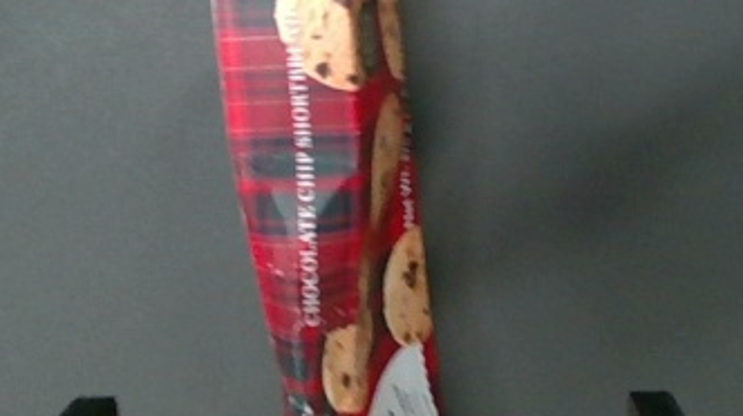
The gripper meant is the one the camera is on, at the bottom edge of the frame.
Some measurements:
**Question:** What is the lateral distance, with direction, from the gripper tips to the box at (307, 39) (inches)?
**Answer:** left 1

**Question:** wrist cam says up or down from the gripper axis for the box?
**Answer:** up

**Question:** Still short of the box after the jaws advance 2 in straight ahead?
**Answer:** yes

